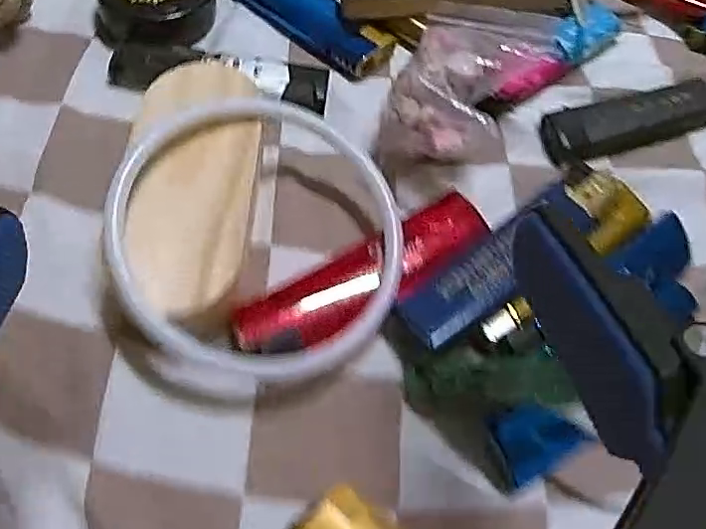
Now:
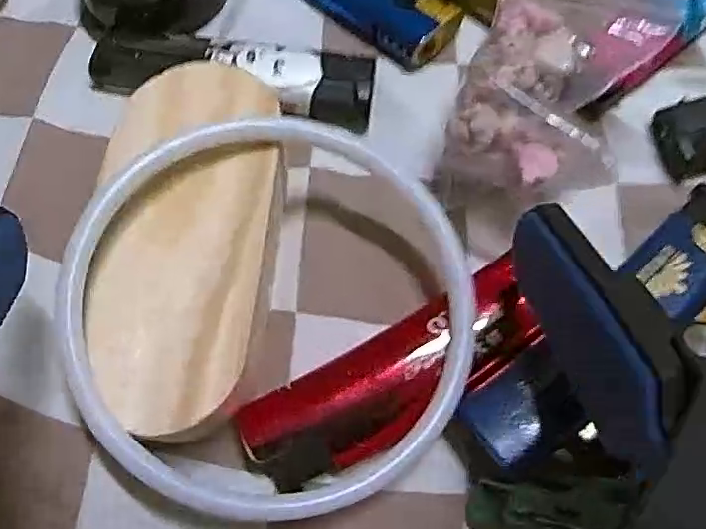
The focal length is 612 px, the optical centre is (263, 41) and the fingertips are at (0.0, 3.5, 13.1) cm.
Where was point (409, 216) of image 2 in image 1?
[354, 179]
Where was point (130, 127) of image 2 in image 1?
[151, 106]
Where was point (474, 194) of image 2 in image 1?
[401, 163]
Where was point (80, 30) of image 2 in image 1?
[96, 40]
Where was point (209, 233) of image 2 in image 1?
[213, 177]
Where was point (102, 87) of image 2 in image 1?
[118, 83]
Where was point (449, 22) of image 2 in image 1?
[385, 46]
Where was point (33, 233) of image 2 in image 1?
[65, 189]
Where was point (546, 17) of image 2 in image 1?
[458, 42]
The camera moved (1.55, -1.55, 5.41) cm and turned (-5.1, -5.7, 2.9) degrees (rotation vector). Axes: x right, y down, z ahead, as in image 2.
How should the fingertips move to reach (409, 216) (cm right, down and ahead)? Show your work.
Same point in image 1: (354, 179)
Lens distortion: small
Without the rotation = (354, 179) rotated by (5.1, 5.7, -2.9) degrees = (421, 119)
Disparity in y = 119 - 216 = -97 px
Pixels from centre = 119 - 41 = 78 px
Depth = (focal length * move down - pixels from centre * move ahead) / disparity = (612 * (-1.55) - 78 * 5.41) / (-97) = (-948.6 - 421.98) / (-97) = -1370.58 / (-97) = 14.1 cm
Right of the camera ≈ 3.5 cm
Down from the camera ≈ 4.2 cm
From the fingertips = (right, down, depth) - fingertips = (3.5, 4.2, 14.1) - (0.0, 3.5, 13.1) = (3.5, 0.7, 1.0) cm
Between the fingers? maybe
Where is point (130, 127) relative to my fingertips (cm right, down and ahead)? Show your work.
Same point in image 1: (151, 106)
Lens distortion: small
Without the rotation = (151, 106) rotated by (5.1, 5.7, -2.9) degrees = (215, 55)
Disparity in x = 215 - 130 = 85 px
Pixels from centre = 215 - 263 = -48 px
Depth = (focal length * move right - pixels from centre * move ahead) / disparity = (612 * 1.55 - (-48) * 5.41) / 85 = (948.6 - (-259.68)) / 85 = 1208.28 / 85 = 14.2 cm
Right of the camera ≈ -3.2 cm
Down from the camera ≈ 2.1 cm
From the fingertips = (right, down, depth) - fingertips = (-3.2, 2.1, 14.2) - (0.0, 3.5, 13.1) = (-3.2, -1.4, 1.1) cm
Between the fingers? no
